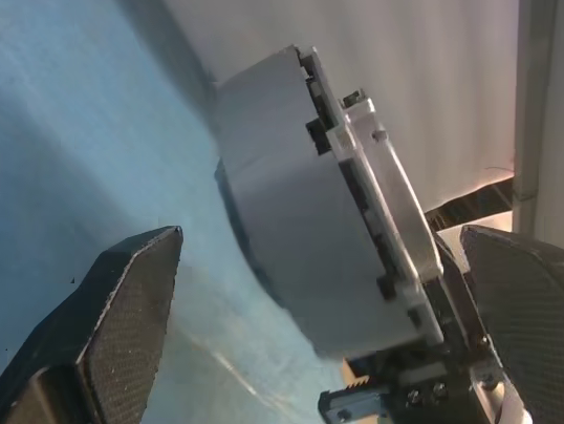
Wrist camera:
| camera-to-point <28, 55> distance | 0.193 metres |
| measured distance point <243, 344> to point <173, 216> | 0.107 metres |
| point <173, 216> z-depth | 0.280 metres |
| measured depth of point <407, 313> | 0.096 metres |
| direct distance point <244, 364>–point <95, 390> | 0.241 metres |
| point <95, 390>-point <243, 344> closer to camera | Point <95, 390> |
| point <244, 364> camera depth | 0.289 metres |
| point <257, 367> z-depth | 0.312 metres |
